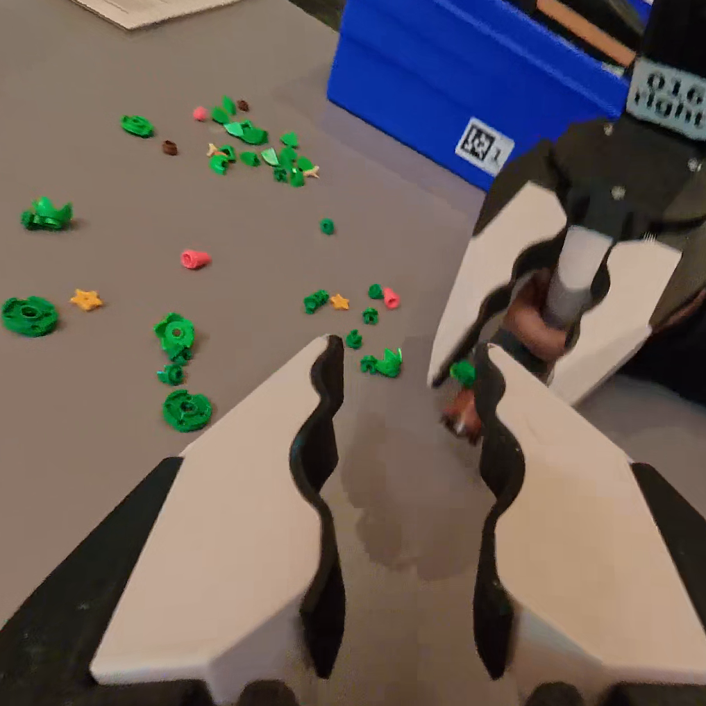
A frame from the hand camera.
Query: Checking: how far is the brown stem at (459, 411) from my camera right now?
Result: 0.187 m.
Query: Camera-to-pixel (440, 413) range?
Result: 0.258 m.
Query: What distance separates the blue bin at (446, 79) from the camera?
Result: 0.439 m.
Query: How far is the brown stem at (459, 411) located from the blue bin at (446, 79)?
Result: 0.340 m.
